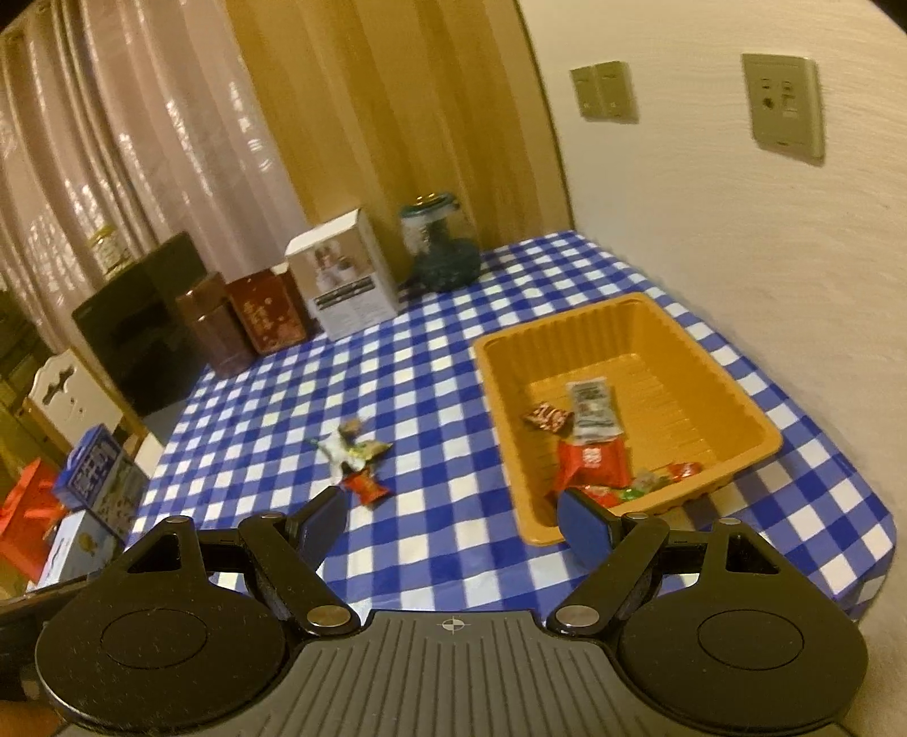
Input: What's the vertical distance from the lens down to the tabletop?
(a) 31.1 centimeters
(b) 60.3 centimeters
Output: a
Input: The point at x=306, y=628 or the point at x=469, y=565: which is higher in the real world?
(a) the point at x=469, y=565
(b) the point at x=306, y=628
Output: b
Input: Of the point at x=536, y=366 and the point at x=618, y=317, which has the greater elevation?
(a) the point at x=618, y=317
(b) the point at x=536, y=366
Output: a
